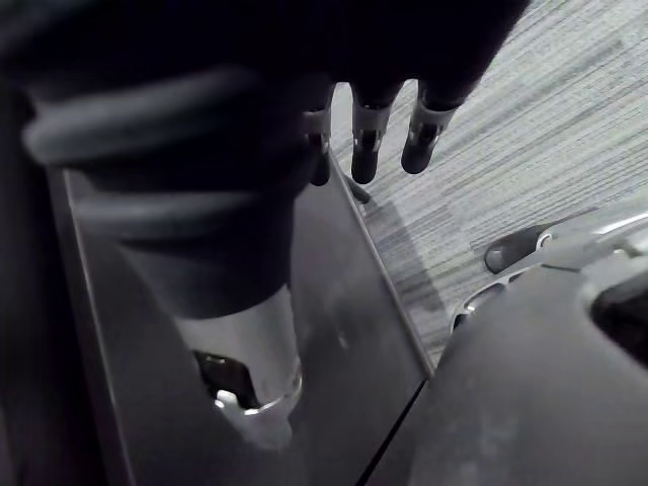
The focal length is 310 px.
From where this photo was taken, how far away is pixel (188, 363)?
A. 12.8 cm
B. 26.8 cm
A
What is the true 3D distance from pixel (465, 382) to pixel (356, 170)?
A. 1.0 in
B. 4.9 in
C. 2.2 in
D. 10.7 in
B
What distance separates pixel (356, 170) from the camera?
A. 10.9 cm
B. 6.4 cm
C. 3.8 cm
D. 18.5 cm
D
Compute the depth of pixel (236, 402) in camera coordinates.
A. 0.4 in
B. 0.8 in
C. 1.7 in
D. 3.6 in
D
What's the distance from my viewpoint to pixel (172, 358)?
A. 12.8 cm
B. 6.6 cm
A
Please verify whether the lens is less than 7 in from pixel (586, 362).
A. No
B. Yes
B
